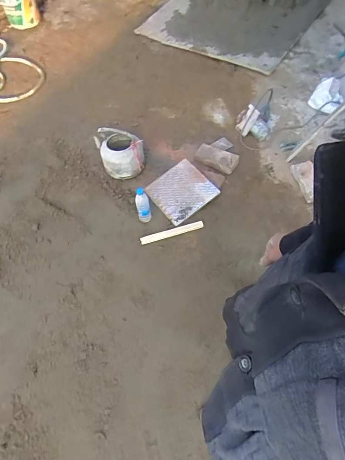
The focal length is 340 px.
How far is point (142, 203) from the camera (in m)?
1.652
